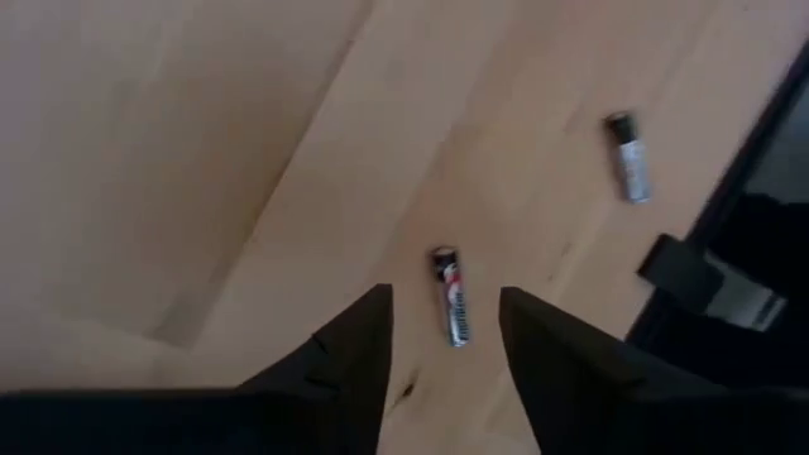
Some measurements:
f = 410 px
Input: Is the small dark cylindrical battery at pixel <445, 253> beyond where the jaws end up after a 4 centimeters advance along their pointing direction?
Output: yes
